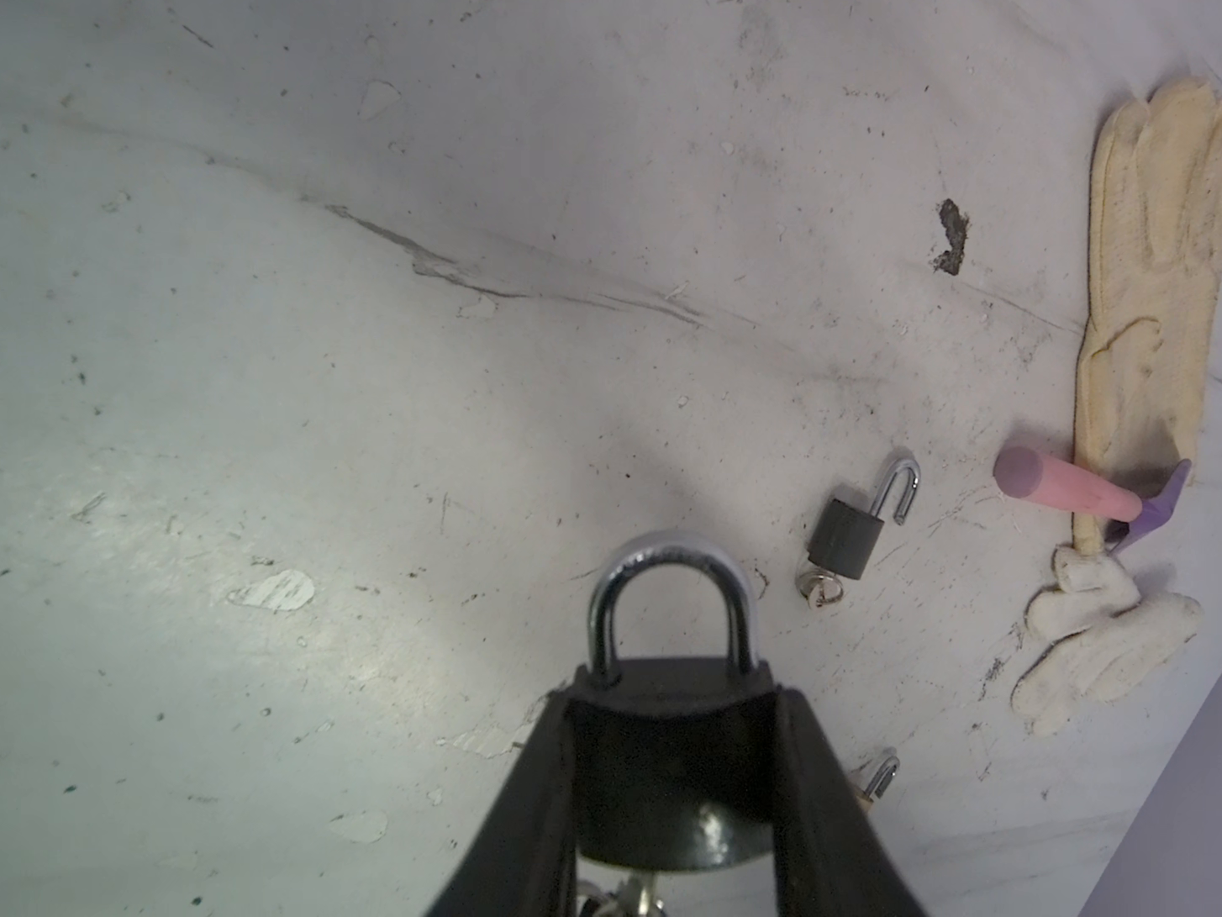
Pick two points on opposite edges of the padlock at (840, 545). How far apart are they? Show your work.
Actual size ≈ 7.8 cm
Edge pixels: (802, 593), (910, 457)
Size in pixels = √((910 − 802)² + (593 − 457)²) = 174 px
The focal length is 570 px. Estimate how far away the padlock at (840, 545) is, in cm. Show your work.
Distance = focal length × actual size / size in pixels = 570 × 7.8 / 174 = 25.6 cm
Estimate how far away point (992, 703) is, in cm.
35.8
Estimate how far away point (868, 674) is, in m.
0.293
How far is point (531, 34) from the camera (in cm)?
16.1
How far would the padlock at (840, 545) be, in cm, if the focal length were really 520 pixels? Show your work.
Distance = focal length × actual size / size in pixels = 520 × 7.8 / 174 = 23.3 cm
